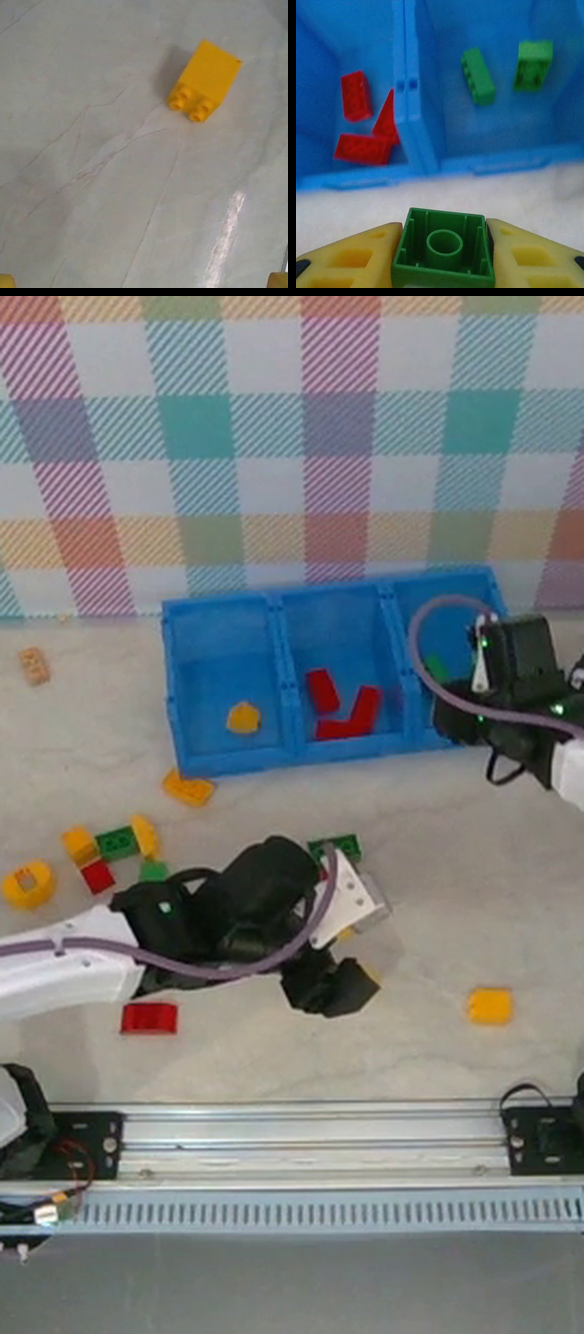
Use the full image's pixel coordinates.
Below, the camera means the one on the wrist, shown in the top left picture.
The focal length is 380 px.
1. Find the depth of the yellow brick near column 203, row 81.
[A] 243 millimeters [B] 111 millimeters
A
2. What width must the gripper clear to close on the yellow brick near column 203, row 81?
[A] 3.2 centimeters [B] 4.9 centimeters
A
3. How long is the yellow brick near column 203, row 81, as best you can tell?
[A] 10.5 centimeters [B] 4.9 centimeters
B
